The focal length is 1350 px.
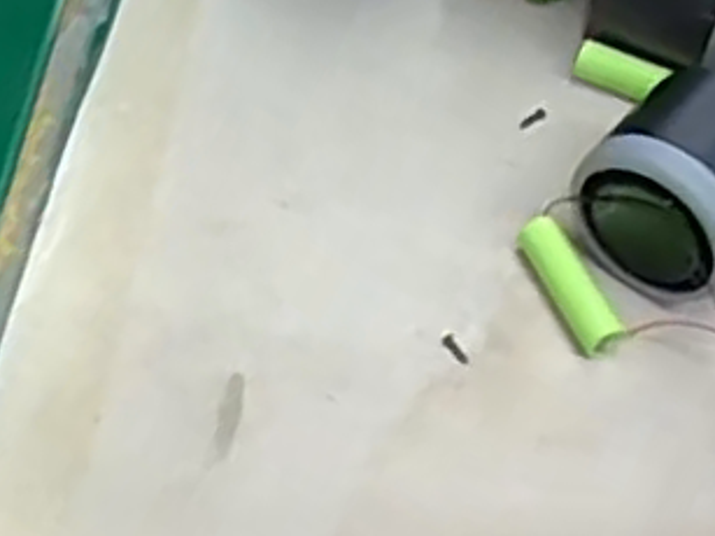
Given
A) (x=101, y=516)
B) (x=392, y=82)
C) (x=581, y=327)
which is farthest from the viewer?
(x=392, y=82)

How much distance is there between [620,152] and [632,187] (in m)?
0.011

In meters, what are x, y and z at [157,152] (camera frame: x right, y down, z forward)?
(-0.069, -0.040, 0.467)

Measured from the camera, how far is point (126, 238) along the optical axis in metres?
0.444

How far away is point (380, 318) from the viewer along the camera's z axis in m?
0.432

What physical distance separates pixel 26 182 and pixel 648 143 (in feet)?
0.687

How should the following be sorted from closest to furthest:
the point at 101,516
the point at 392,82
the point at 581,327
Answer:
the point at 101,516 < the point at 581,327 < the point at 392,82

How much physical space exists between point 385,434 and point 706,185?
0.398 ft

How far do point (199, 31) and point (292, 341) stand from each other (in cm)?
14.0

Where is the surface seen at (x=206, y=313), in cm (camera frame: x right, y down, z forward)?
(-4.8, 1.4, 42.9)

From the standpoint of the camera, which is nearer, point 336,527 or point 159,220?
point 336,527

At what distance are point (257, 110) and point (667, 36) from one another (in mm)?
149

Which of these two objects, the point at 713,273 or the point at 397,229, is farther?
the point at 397,229

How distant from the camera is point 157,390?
0.410m

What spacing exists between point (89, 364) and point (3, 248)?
0.202 ft

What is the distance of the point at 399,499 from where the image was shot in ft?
1.290

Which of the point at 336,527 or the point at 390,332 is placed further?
the point at 390,332

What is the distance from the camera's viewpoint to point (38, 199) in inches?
17.98

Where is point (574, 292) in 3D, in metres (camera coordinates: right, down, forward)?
(0.069, 0.008, 0.428)

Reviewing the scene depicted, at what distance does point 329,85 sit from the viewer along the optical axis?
49.1 centimetres

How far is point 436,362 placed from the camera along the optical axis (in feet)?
1.385

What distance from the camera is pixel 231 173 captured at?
1.517 feet

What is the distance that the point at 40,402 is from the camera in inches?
15.91
